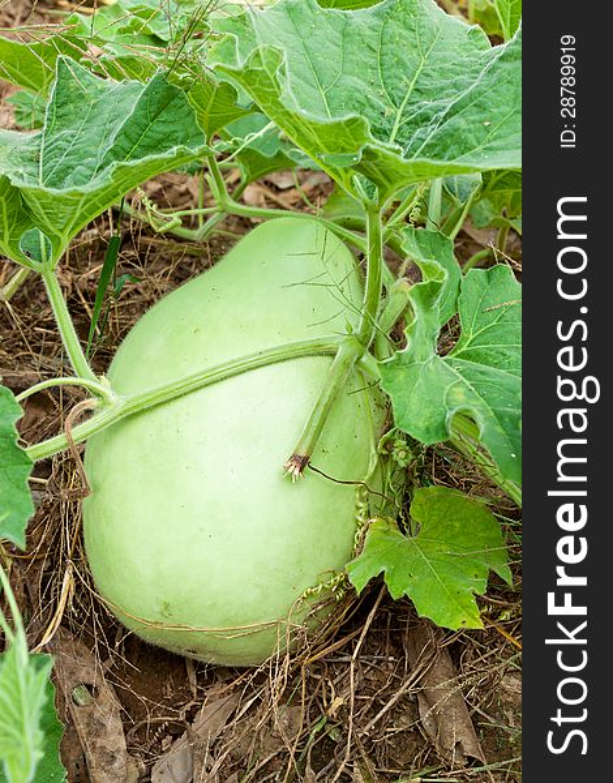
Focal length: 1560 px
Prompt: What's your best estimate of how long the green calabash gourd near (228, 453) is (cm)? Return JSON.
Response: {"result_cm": 28.1}

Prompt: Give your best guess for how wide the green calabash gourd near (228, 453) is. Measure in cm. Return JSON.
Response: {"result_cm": 17.2}

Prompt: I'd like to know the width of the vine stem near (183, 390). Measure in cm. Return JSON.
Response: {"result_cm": 1.0}

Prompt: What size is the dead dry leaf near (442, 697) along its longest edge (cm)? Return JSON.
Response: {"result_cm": 9.5}

